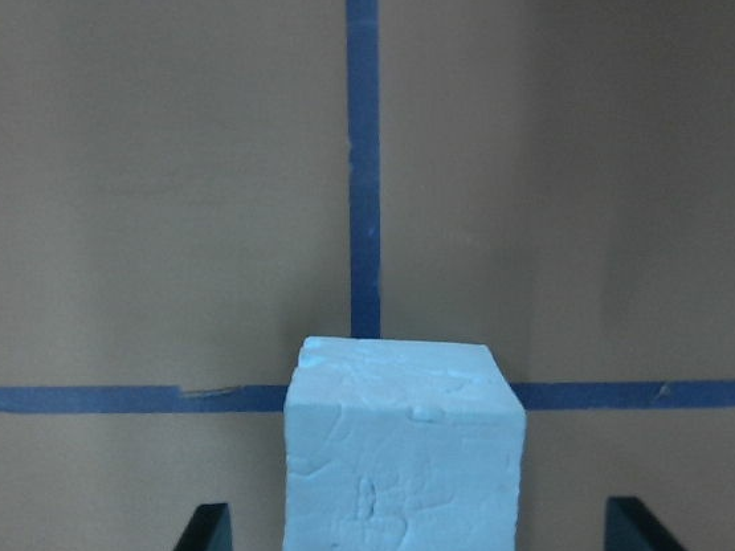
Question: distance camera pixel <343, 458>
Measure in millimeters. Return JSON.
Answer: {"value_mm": 140}

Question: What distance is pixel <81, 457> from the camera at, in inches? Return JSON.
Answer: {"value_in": 7.8}

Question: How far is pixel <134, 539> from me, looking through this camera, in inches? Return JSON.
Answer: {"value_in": 8.0}

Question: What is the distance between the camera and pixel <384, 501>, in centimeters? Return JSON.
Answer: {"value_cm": 14.1}

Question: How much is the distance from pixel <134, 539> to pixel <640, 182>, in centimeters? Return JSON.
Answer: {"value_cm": 19.7}

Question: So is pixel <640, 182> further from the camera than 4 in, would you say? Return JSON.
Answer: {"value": true}

